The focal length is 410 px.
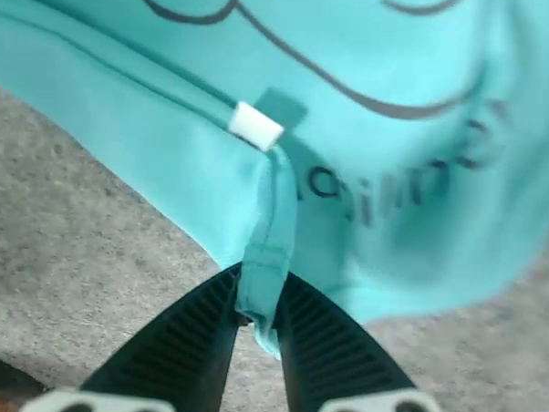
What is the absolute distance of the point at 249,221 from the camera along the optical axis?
0.14 meters

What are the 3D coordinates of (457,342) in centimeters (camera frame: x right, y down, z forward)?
(8.4, 6.3, 18.6)

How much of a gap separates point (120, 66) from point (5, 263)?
124 millimetres

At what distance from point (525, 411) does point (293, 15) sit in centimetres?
22.8

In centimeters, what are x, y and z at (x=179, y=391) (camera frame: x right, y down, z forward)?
(-1.9, 3.7, 8.3)

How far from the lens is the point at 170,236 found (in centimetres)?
16.9

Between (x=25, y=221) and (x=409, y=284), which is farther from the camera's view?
(x=25, y=221)

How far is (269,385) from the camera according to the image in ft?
0.74

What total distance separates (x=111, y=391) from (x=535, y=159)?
12.6 centimetres

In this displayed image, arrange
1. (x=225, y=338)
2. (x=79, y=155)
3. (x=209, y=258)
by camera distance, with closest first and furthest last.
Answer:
(x=225, y=338)
(x=79, y=155)
(x=209, y=258)

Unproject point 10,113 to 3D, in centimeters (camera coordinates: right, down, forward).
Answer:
(-9.0, -3.2, 14.4)

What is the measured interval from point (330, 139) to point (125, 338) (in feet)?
0.52

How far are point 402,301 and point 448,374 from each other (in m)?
0.08

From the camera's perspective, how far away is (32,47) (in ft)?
0.39

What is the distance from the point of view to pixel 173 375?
86 millimetres

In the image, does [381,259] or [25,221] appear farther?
[25,221]

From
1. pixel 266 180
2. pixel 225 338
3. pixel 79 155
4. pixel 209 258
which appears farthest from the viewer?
pixel 209 258

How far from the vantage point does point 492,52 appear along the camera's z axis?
10.6 cm

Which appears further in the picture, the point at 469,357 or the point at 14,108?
the point at 469,357

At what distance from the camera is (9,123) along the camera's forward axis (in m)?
0.15

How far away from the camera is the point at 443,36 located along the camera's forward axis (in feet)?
0.34

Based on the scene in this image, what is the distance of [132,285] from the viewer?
0.622ft

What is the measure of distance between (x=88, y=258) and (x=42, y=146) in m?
0.05
